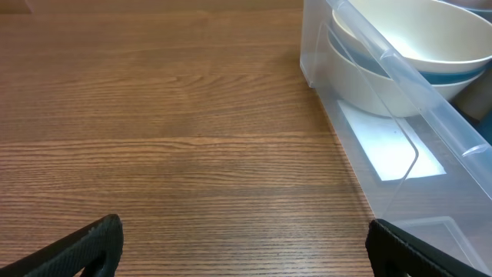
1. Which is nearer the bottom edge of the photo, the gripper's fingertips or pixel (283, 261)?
pixel (283, 261)
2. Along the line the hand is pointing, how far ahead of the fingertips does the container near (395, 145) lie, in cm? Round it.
17 centimeters
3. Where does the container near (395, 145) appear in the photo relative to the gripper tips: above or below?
above
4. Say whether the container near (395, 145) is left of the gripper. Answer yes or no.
no
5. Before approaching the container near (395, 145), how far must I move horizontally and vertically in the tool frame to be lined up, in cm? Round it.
17 centimeters right, then 6 centimeters down
